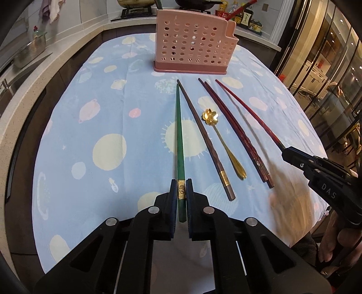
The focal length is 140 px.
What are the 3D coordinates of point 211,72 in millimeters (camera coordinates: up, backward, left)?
(181, -299, -74)

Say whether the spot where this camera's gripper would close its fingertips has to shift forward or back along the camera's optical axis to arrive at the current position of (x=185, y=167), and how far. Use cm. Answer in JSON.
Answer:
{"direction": "forward", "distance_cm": 4.1}

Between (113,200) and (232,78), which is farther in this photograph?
(232,78)

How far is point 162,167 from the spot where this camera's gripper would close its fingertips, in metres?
0.045

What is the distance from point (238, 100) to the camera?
25.4cm

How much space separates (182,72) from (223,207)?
278 mm

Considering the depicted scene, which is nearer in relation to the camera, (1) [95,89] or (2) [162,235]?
(2) [162,235]

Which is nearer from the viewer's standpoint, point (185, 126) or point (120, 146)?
point (120, 146)

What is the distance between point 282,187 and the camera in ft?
0.562

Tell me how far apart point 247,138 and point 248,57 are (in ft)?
1.542

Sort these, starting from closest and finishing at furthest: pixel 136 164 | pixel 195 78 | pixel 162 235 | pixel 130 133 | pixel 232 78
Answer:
pixel 162 235, pixel 136 164, pixel 130 133, pixel 195 78, pixel 232 78

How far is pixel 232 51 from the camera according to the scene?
25.7 centimetres

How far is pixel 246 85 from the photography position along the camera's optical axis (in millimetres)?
300

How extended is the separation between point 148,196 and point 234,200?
0.104m

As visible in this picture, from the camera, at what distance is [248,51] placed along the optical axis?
1.605 feet

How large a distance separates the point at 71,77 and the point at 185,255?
602 millimetres

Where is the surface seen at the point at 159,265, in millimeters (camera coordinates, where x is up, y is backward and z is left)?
(-126, -107, 23)

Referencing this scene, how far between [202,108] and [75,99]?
252 mm

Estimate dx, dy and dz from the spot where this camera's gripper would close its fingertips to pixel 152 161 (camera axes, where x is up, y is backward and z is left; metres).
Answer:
(0.017, -0.039, 0.036)

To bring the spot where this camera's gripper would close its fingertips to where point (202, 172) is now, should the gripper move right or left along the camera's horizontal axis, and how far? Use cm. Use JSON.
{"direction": "right", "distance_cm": 2.6}

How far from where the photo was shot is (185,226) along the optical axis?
0.440 ft

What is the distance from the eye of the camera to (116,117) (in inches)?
7.72

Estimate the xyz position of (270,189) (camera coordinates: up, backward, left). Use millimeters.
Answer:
(-64, -169, -132)

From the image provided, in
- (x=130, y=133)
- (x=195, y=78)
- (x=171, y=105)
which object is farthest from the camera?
(x=195, y=78)

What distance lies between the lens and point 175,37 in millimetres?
211

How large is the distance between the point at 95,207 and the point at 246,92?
356mm

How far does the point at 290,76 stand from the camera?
1.563m
